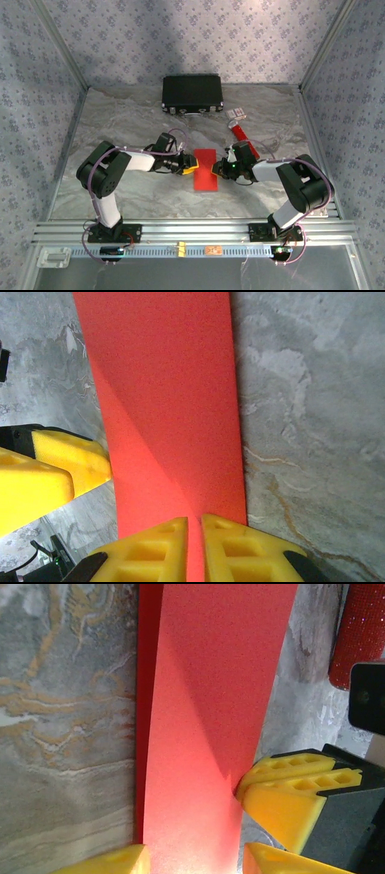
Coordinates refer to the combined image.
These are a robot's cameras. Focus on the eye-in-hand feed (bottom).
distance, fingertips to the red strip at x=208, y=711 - 5.3 centimeters
